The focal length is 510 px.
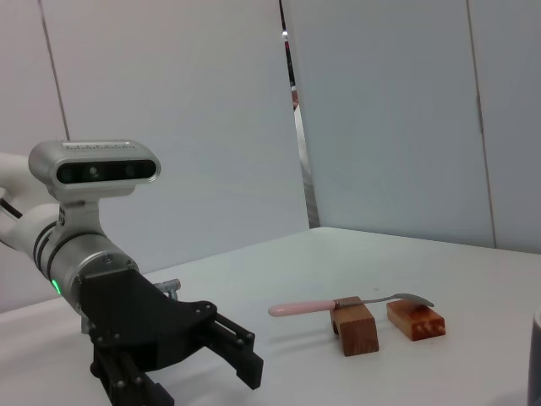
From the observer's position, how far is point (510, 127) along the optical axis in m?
0.618

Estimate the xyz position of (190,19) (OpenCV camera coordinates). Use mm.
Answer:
(-142, -304, 852)

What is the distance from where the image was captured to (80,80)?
77.8 cm

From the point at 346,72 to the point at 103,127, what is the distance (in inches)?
15.69

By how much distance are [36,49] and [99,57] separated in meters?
0.086

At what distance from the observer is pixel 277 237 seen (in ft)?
3.171

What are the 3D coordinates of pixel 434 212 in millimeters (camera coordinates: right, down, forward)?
(232, 13, 757)

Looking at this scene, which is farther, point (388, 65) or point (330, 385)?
point (388, 65)

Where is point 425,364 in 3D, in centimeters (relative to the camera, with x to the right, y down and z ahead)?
(11.5, 12.4, 39.6)

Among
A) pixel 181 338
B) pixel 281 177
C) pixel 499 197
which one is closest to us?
pixel 181 338

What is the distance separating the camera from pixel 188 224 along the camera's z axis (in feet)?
2.882

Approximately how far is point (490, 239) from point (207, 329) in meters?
0.462

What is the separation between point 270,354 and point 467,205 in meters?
0.385

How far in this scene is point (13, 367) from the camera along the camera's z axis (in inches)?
20.59

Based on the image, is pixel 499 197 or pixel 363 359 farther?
pixel 499 197

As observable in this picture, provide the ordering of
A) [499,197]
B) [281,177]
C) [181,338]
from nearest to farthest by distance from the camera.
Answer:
[181,338] → [499,197] → [281,177]

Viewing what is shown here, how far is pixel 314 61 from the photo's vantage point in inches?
35.90

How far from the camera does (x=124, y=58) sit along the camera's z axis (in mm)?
806

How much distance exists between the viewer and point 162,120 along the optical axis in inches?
33.14

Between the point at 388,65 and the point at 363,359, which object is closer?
the point at 363,359

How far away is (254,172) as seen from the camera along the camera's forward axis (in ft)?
3.059

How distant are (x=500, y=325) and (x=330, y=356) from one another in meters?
0.149

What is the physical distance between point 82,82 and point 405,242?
1.793 ft
